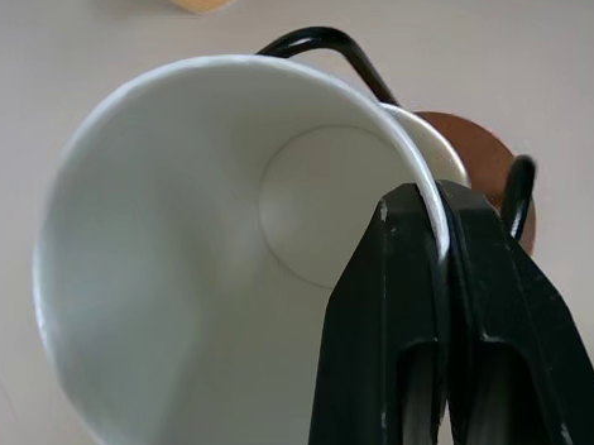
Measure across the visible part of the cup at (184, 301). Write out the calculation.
Actual size ≈ 7.2 cm
Edges: (93, 432), (339, 82)
Size in the image = √((339 − 93)² + (432 − 82)²) = 428 px
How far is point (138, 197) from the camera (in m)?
0.105
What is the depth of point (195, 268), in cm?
13.1
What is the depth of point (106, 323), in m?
0.096
